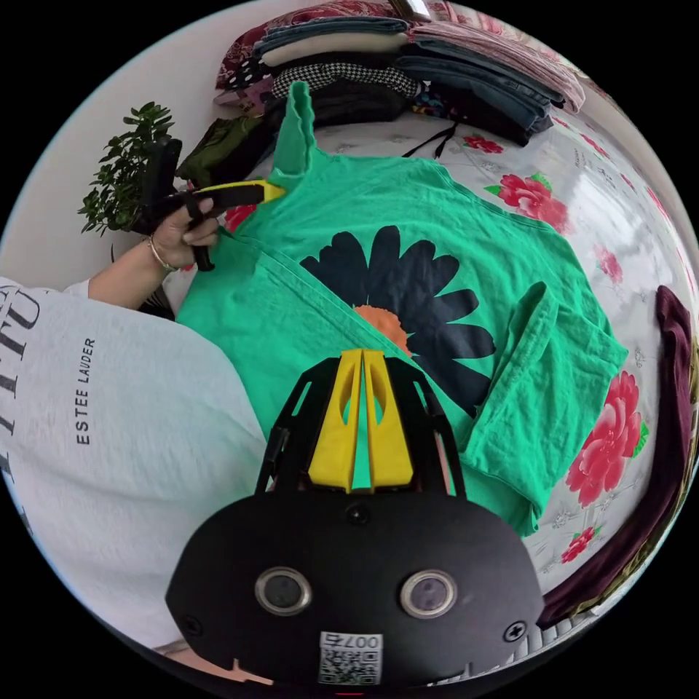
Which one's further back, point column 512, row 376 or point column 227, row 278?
point column 227, row 278
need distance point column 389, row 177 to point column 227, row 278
40.7 cm
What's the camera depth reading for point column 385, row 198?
31.6 cm
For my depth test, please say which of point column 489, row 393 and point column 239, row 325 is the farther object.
point column 239, row 325
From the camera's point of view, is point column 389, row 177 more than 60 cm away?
no
